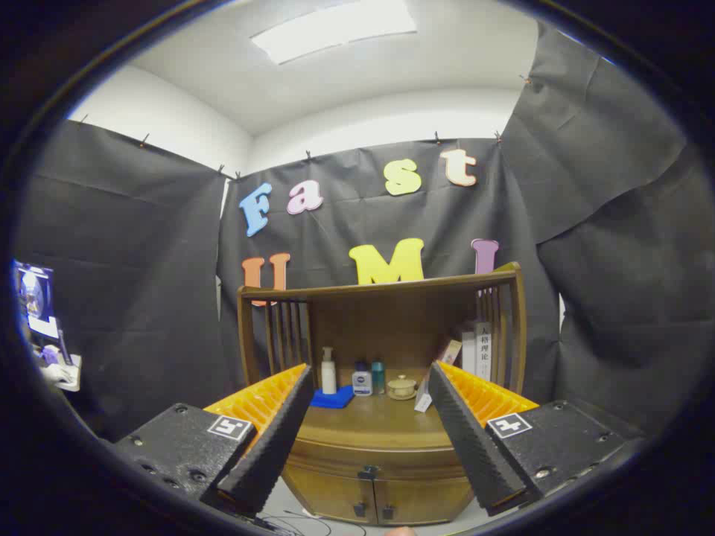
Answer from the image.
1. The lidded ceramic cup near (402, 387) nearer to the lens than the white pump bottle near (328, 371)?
yes
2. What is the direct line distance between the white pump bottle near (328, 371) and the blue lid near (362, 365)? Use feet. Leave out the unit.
0.4
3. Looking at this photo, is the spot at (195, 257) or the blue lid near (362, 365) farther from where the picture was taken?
spot at (195, 257)
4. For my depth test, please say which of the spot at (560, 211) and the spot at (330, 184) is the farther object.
spot at (330, 184)
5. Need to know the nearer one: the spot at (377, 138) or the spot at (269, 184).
spot at (269, 184)
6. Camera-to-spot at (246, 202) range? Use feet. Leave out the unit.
4.6
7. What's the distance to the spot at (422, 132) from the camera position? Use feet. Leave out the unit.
4.4
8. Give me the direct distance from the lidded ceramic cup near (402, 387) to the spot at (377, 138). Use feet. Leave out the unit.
6.4
